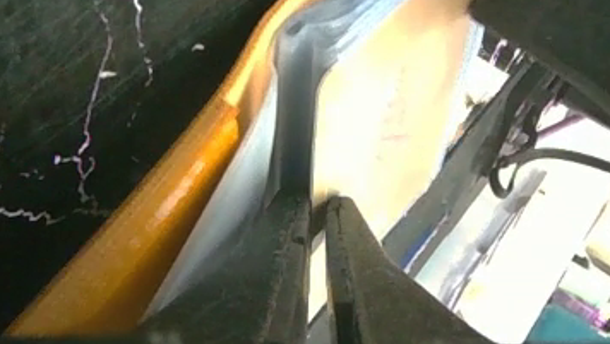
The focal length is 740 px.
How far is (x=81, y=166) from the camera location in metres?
0.09

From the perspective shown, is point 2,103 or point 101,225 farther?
point 101,225

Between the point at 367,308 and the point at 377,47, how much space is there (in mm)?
50

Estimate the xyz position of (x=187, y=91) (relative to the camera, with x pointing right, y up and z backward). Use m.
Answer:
(-0.016, 0.011, -0.103)

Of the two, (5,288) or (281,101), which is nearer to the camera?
(5,288)

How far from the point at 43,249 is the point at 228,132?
0.093 feet

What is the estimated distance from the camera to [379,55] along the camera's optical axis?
0.404ft

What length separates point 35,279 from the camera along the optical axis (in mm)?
98

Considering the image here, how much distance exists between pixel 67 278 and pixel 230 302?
0.88 inches

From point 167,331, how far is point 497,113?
0.34 metres

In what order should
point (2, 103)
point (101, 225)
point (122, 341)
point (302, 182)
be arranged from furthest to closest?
point (302, 182), point (101, 225), point (2, 103), point (122, 341)

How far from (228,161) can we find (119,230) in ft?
0.06

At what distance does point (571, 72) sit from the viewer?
0.14m

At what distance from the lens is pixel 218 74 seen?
107 millimetres

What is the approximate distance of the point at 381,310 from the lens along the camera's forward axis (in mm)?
85

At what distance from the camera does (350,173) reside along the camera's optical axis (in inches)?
5.60

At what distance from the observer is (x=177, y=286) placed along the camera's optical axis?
10.1cm

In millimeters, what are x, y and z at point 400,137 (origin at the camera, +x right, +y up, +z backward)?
(20, 7, -154)

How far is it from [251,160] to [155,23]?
31 millimetres

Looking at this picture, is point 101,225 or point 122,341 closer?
point 122,341

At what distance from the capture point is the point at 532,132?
1.482 feet

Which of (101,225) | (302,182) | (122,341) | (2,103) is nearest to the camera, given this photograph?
(122,341)

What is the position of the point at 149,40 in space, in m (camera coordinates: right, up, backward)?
(-0.019, 0.016, -0.089)
